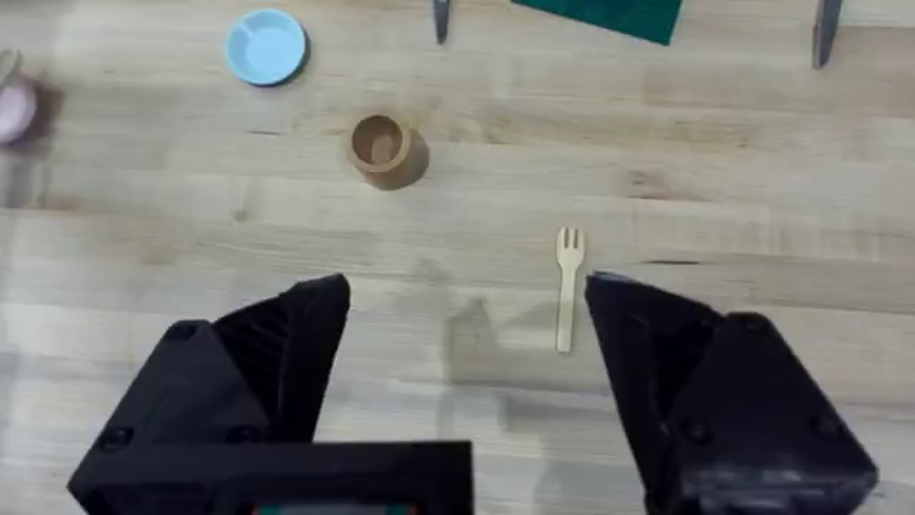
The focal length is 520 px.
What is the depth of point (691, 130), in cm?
49.3
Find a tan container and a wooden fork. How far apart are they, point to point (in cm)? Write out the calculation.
Tan container: at (381, 148), depth: about 47.3 cm
Wooden fork: at (568, 289), depth: about 47.3 cm
Gap in the image plane: about 21.2 cm
Depth gap = 47.3 - 47.3 = 0.0 cm
Distance = sqrt(gap in the image plane^2 + depth gap^2) = sqrt(21.2^2 + 0.0^2) = 21.2 cm
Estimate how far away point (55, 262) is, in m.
0.50
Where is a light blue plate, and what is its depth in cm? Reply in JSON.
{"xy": [266, 46], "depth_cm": 52.1}
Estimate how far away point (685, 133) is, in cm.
49.3
